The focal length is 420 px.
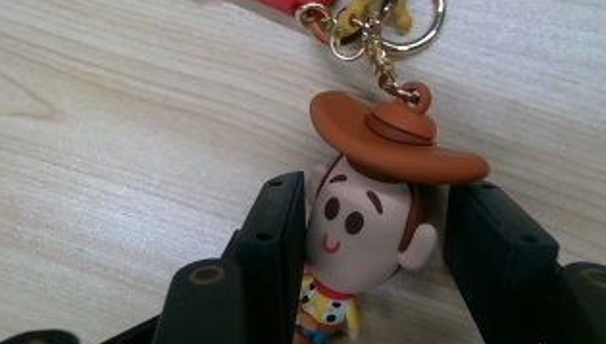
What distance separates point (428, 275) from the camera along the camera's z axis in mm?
108

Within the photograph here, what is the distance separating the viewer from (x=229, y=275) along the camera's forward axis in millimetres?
69

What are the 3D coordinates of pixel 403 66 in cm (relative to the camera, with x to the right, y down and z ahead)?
(2.7, -2.8, 10.9)

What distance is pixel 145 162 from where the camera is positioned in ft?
0.40

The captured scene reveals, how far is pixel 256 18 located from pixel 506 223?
0.274 feet

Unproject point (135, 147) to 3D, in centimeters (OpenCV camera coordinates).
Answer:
(-4.7, -0.7, 12.3)

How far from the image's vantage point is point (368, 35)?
3.69 inches

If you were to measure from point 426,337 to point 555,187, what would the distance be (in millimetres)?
52

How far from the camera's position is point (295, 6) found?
0.358 feet

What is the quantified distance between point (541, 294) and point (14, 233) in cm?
14.0

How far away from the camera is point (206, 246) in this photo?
0.392ft

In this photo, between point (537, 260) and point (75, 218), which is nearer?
point (537, 260)

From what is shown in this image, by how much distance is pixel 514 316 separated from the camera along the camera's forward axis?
0.223 ft

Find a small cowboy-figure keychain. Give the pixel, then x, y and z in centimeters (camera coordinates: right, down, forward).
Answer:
(362,221), at (1.2, 1.0, 8.2)

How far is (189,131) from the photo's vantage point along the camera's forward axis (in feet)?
0.39

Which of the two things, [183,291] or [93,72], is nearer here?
[183,291]

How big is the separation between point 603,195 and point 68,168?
147mm

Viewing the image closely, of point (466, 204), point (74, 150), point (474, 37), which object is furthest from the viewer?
point (74, 150)
